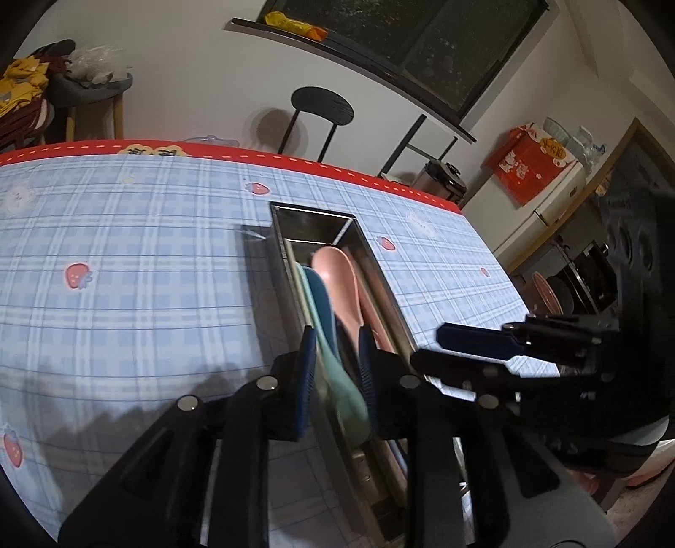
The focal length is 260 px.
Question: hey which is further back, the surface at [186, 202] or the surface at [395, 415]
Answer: surface at [186, 202]

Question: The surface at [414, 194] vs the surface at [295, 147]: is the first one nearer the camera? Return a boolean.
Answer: true

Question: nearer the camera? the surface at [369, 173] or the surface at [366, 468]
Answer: surface at [366, 468]

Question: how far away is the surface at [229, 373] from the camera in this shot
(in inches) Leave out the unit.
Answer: 6.1

